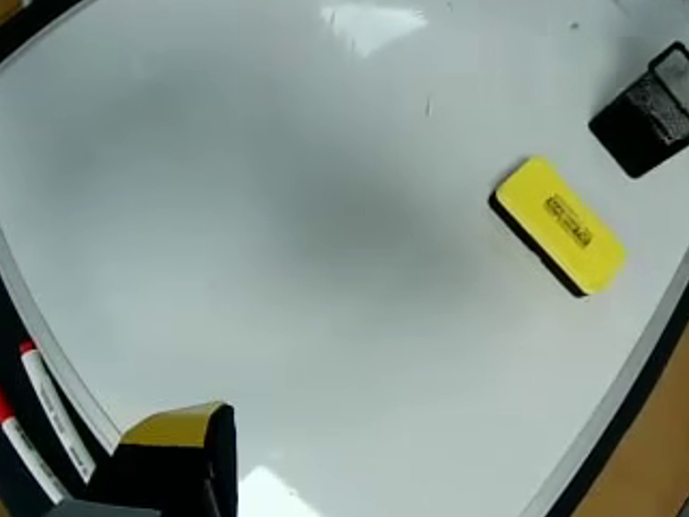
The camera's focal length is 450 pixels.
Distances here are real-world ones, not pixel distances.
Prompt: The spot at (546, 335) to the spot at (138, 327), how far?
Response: ~28.7 cm

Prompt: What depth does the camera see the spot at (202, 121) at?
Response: ~32.2 cm

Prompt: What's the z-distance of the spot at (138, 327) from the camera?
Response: ~28.0 cm

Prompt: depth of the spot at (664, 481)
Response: ~101.4 cm

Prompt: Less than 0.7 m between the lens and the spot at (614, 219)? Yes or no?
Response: yes

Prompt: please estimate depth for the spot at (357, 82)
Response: ~34.3 cm

